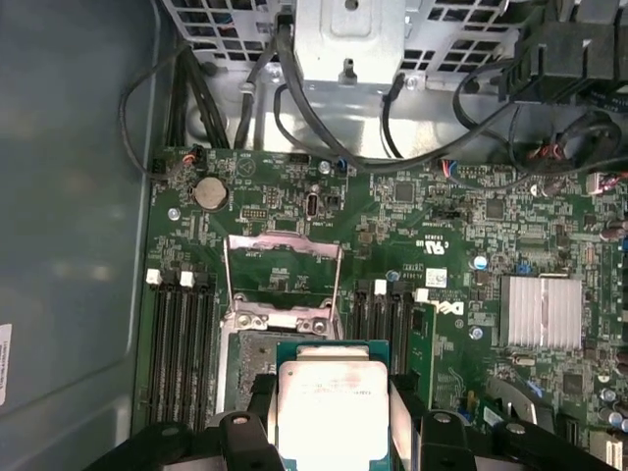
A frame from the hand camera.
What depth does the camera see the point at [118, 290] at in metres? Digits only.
0.22
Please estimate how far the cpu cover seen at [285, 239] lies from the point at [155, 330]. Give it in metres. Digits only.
0.10
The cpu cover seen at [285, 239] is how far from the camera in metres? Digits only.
0.24
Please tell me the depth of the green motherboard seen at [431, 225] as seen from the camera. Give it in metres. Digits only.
0.25
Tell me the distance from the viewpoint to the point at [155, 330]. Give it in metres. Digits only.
0.24
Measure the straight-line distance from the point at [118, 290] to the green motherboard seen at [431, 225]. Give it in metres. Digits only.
0.19
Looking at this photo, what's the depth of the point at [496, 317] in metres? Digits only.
0.24
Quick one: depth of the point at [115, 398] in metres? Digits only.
0.23
